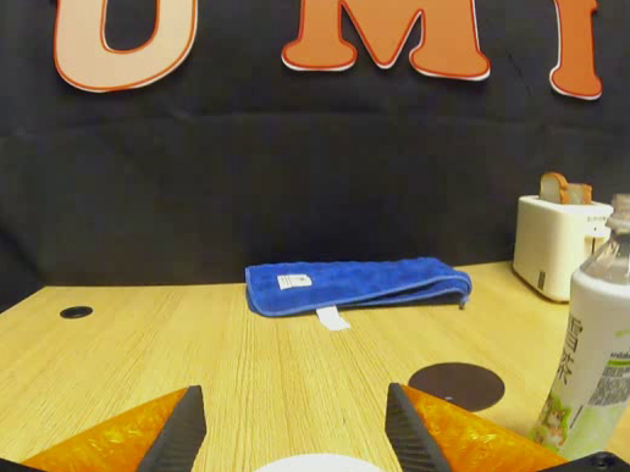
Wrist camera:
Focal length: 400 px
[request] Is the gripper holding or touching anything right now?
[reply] Nothing that can be seen
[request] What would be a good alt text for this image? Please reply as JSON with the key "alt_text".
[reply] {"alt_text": "Gripper's view of a wooden table with a blue cloth, a toaster and a bottle against a black backdrop"}
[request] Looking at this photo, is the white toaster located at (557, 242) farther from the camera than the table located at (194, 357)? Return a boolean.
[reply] true
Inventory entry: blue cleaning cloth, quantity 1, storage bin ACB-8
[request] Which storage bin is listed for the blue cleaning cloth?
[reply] The blue cleaning cloth is listed under storage bin ACB-8.
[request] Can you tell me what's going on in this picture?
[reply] A gripper with orange-lined fingers faces a light wooden table with a folded blue cloth, a bottle, dark round discs and a white toaster, in front of a black backdrop with large orange letters.
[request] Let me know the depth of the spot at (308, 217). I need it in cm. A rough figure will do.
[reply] 60
